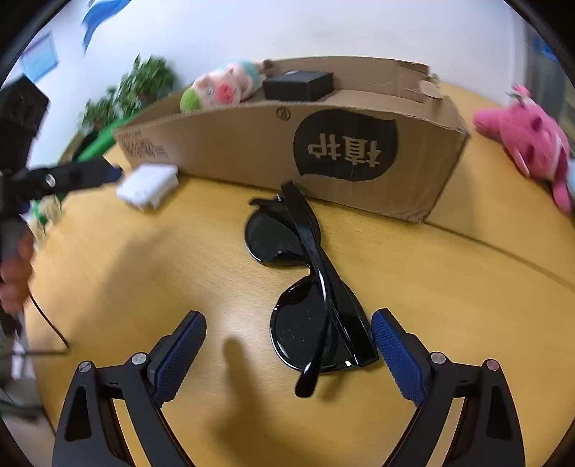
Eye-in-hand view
From where the picture was taken, pixel <262, 114> is about 12.0cm away.
Comparing how far pixel <293, 223> and pixel <210, 427> are from the camera, the farther is pixel <293, 223>.
Pixel <262, 114> lies at a distance from pixel <210, 427> of about 19.3cm.
Relative to the camera, pixel <207, 353> sits at a depth of 11.9cm.
